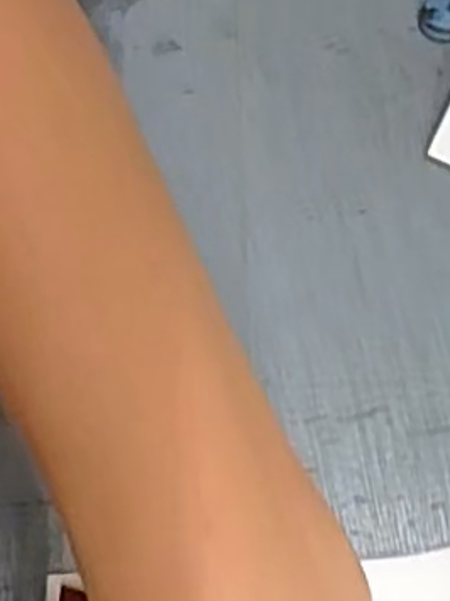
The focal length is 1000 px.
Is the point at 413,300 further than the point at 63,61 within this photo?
Yes

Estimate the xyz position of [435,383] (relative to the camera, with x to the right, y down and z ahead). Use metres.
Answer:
(0.070, 0.027, 0.332)

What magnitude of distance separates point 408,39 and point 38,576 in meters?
0.232

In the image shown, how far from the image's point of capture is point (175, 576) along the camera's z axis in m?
0.183

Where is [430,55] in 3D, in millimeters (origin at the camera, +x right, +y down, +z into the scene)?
(78, -93, 371)

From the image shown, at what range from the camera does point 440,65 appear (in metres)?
0.369

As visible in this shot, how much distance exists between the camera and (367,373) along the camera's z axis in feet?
1.096

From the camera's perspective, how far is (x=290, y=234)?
35.2 centimetres

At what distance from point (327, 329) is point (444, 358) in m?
0.040

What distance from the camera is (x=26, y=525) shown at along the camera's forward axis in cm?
32.3

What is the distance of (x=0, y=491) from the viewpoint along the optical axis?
32.6cm

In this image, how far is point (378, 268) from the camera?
0.347 meters

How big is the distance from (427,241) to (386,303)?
27 mm

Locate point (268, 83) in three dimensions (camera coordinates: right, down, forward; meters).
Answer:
(0.016, -0.082, 0.373)

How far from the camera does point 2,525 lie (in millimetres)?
323

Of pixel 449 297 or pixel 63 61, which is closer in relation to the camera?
pixel 63 61

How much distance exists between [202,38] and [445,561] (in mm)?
209

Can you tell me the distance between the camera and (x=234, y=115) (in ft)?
1.207

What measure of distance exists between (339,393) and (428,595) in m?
0.068
